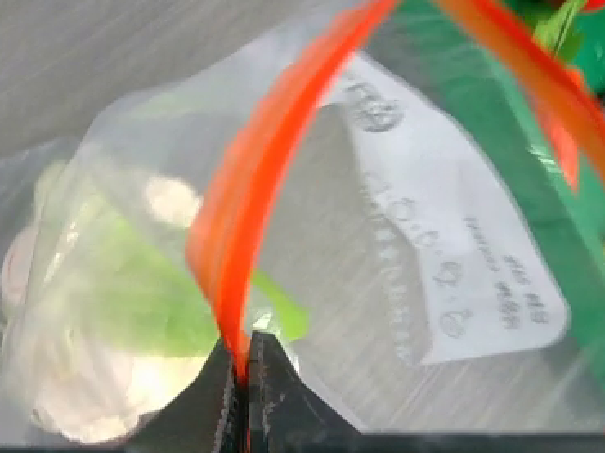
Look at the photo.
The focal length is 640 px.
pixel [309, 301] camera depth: 36.5 cm
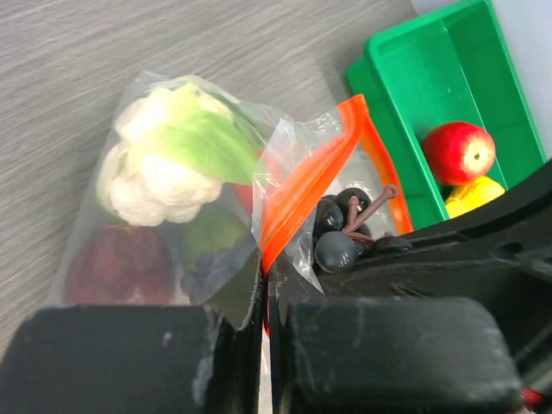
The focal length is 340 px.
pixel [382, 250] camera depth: 14.8 cm
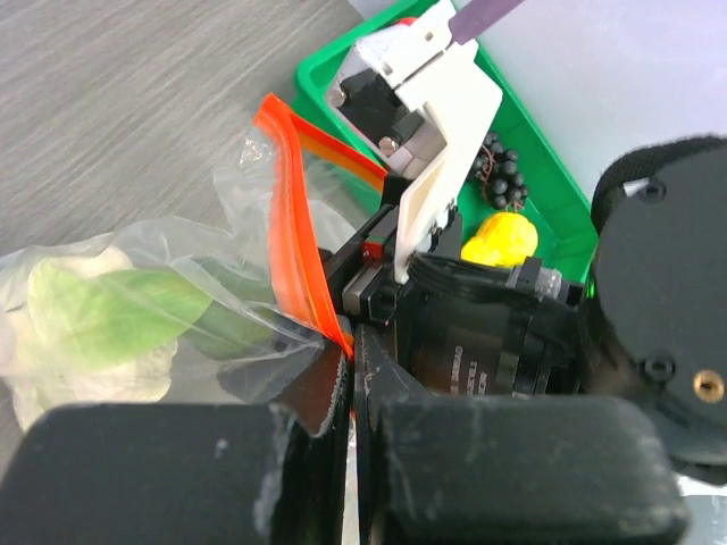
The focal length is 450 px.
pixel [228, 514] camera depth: 2.9 cm
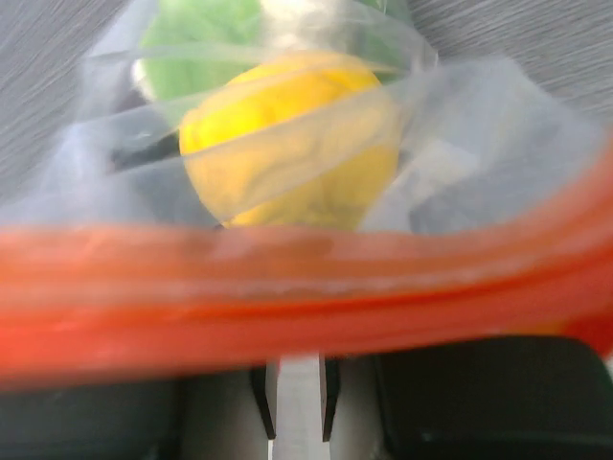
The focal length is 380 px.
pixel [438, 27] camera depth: 18.9 cm
